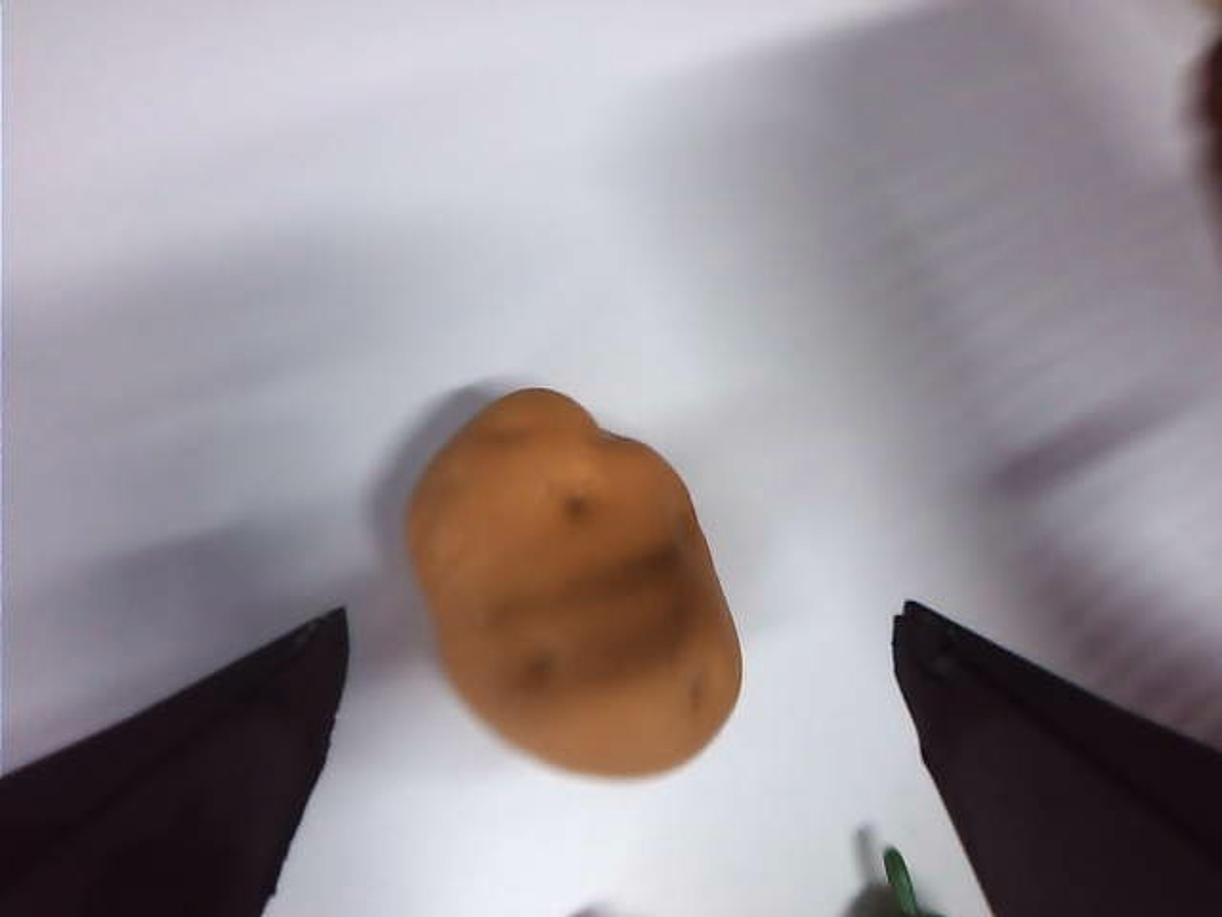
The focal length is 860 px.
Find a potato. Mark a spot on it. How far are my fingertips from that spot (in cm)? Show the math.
Where the fingertips would meet: at (624, 635), depth ≈ 13.3 cm
Potato: at (575, 583), depth ≈ 19.0 cm
Ahead = object depth - fingertip depth = 19.0 - 13.3 = 5.7 cm
Right of the fingertips ≈ -1.1 cm
Down from the fingertips ≈ 0.0 cm
Total distance = √(ahead² + right² + down²) = √(5.7² + (-1.1)² + 0.0²) = 5.8 cm
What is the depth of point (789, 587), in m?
0.268
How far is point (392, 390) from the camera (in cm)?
25.3
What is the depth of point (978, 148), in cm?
32.5
